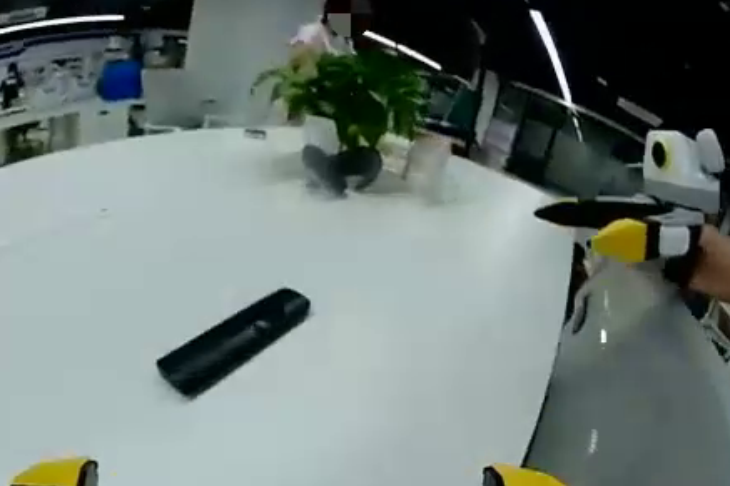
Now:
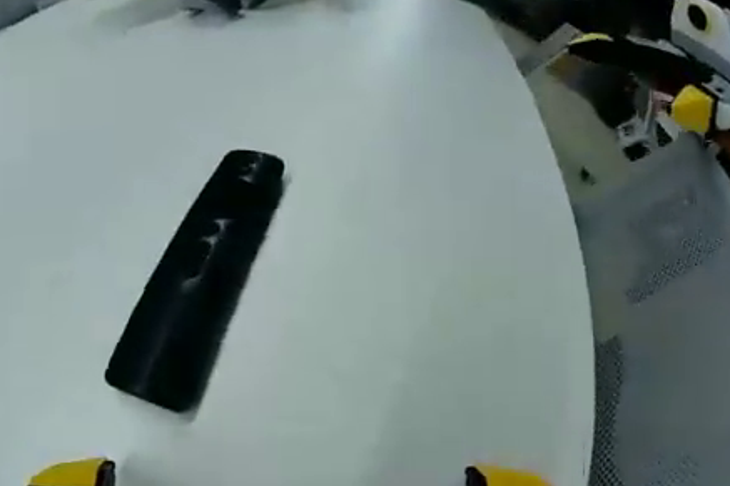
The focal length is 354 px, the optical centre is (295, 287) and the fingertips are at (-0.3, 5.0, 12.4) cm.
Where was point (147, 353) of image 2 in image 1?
[191, 361]
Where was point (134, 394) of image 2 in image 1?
[168, 380]
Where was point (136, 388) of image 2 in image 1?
[173, 376]
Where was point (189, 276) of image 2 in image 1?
[229, 337]
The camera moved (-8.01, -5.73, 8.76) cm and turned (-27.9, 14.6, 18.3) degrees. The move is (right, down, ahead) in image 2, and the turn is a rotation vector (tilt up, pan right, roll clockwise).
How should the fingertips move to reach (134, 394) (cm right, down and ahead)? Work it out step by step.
Same point in image 1: (168, 380)
Lens distortion: large, but it has little effect on this depth
Without the rotation = (168, 380) rotated by (27.9, -14.6, -18.3) degrees = (73, 261)
Disparity in y = 261 − 394 = -133 px
Pixels from centre = 261 − 287 = -26 px
Depth = (focal length × move down − pixels from centre × move ahead) / disparity = (354 × (-5.73) − (-26) × 8.76) / (-133) = (-2028.42 − (-227.76)) / (-133) = -1800.66 / (-133) = 13.5 cm
Right of the camera ≈ -6.9 cm
Down from the camera ≈ 4.6 cm
From the fingertips = (right, down, depth) − fingertips = (-6.9, 4.6, 13.5) − (-0.3, 5.0, 12.4) = (-6.6, -0.4, 1.1) cm
Between the fingers? no
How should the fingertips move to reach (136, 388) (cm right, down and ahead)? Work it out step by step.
Same point in image 1: (173, 376)
Lens distortion: large, but it has little effect on this depth
Without the rotation = (173, 376) rotated by (27.9, -14.6, -18.3) degrees = (76, 256)
Disparity in y = 256 − 388 = -132 px
Pixels from centre = 256 − 287 = -31 px
Depth = (focal length × move down − pixels from centre × move ahead) / disparity = (354 × (-5.73) − (-31) × 8.76) / (-132) = (-2028.42 − (-271.56)) / (-132) = -1756.86 / (-132) = 13.3 cm
Right of the camera ≈ -6.6 cm
Down from the camera ≈ 4.2 cm
From the fingertips = (right, down, depth) − fingertips = (-6.6, 4.2, 13.3) − (-0.3, 5.0, 12.4) = (-6.3, -0.8, 0.9) cm
Between the fingers? no
